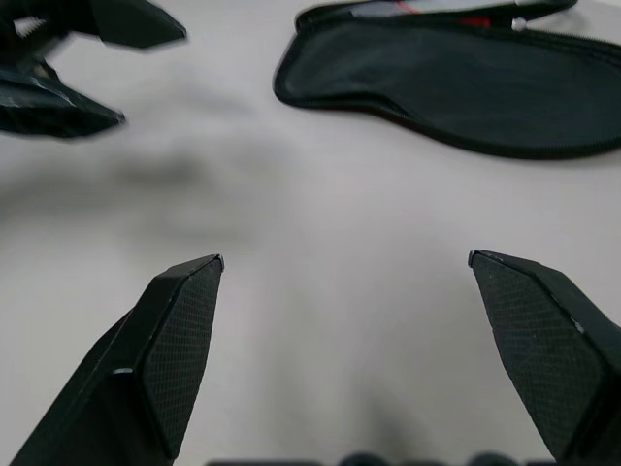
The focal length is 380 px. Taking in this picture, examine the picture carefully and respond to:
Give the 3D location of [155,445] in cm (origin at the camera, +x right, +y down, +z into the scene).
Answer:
(-2.6, 3.7, 6.6)

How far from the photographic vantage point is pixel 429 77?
0.291m

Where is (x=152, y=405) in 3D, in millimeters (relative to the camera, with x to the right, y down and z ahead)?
(-25, 28, 62)

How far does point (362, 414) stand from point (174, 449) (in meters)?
0.098

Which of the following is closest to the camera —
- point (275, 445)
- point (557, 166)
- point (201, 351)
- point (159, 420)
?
point (159, 420)

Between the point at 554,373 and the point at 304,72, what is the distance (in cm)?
29.6

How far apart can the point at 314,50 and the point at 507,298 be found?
303mm

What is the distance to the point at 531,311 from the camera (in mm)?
76

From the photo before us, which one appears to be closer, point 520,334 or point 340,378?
point 520,334

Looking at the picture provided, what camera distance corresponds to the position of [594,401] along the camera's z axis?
0.060 metres

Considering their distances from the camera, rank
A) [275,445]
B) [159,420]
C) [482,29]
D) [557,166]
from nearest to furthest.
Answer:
[159,420] < [275,445] < [557,166] < [482,29]

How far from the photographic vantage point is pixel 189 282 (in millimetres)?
80

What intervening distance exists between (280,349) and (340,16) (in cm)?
32.0

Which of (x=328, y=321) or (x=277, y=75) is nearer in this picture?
(x=328, y=321)

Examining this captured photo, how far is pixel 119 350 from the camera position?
2.42 inches

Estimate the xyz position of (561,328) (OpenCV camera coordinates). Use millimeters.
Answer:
(45, 17, 67)

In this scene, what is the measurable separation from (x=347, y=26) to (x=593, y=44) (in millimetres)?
197

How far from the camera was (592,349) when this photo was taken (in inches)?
2.38

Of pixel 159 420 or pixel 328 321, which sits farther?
pixel 328 321

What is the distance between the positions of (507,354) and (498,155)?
19.0 cm

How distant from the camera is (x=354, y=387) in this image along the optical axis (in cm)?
15.7

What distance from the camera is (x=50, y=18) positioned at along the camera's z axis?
0.190 metres

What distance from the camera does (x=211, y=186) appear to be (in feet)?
0.810
